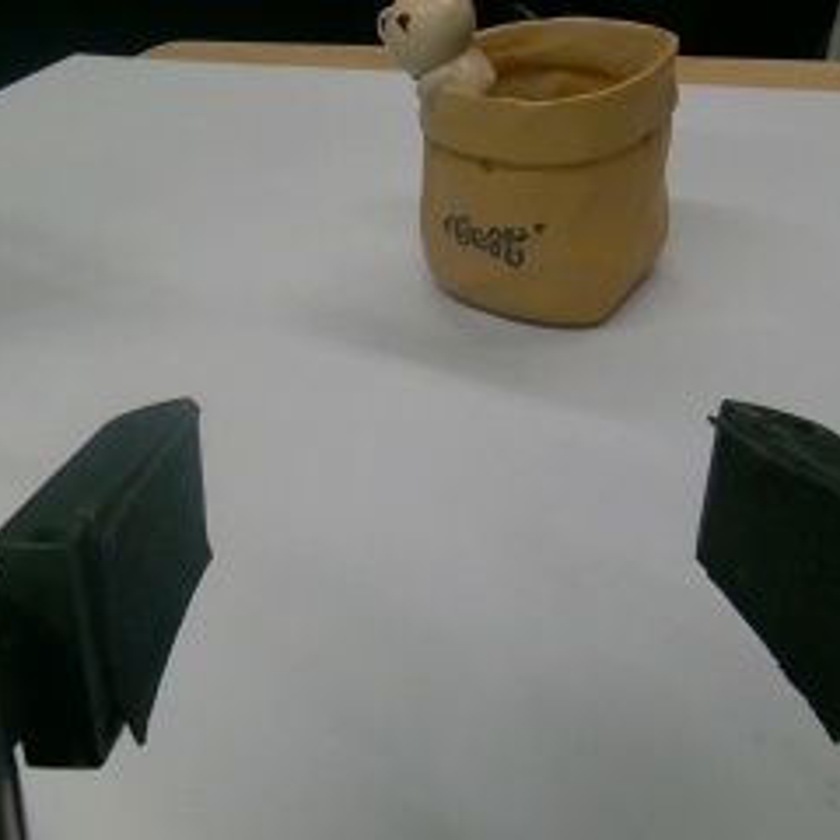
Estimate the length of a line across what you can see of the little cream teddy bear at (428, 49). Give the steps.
True span ≈ 2.2 cm
Edges: (398, 60), (471, 36)
Apparent span = √((471 - 398)² + (60 - 36)²) = 77 px
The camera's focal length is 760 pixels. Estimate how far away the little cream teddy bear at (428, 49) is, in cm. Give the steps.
Depth = focal length · true span / apparent span = 760 · 2.2 / 77 = 21.7 cm
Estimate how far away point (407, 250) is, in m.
0.312
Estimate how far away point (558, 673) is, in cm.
16.6
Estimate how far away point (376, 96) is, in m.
0.449
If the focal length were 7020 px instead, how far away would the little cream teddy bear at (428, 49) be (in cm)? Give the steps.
Depth = focal length · true span / apparent span = 7020 · 2.2 / 77 = 200.6 cm
